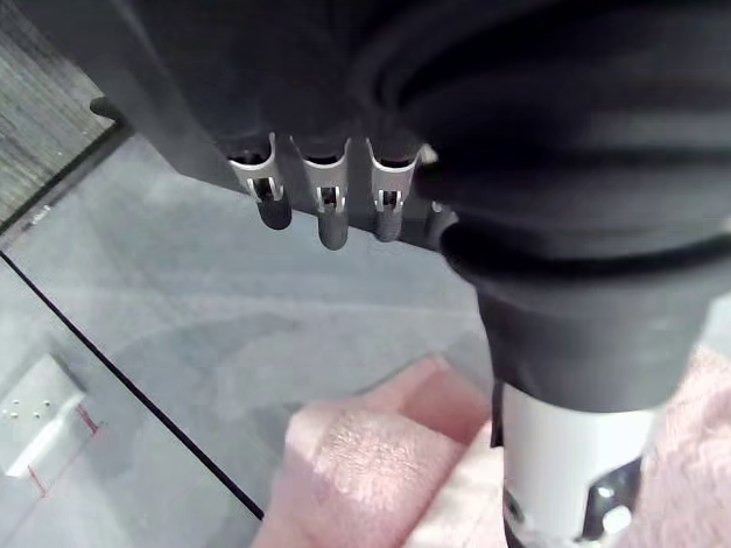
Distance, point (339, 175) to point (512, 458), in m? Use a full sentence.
The vector from point (339, 175) to point (512, 458) has a length of 0.109 metres.
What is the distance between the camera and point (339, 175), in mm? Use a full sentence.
Point (339, 175) sits 137 millimetres from the camera.
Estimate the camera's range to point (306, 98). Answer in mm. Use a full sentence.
From the lens, point (306, 98) is about 75 millimetres away.
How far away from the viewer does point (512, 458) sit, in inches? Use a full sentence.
Point (512, 458) lies at roughly 2.6 inches from the camera.
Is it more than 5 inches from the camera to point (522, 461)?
No
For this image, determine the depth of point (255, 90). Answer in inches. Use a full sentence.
Point (255, 90) sits 3.0 inches from the camera.
